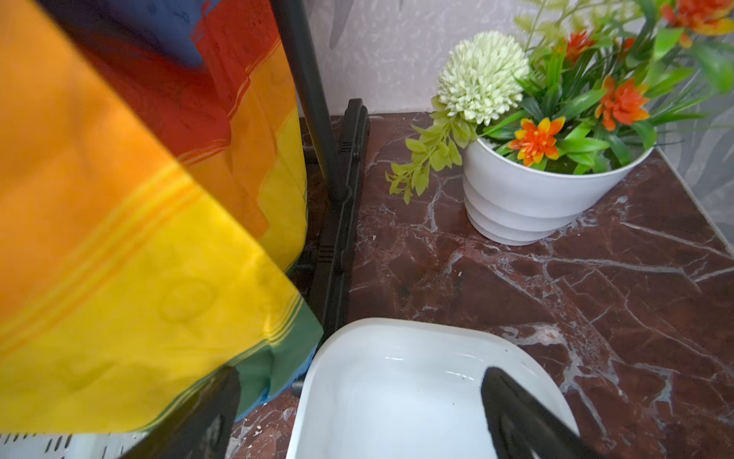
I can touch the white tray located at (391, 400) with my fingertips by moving 3 centimetres right, 13 centimetres down and 7 centimetres forward.
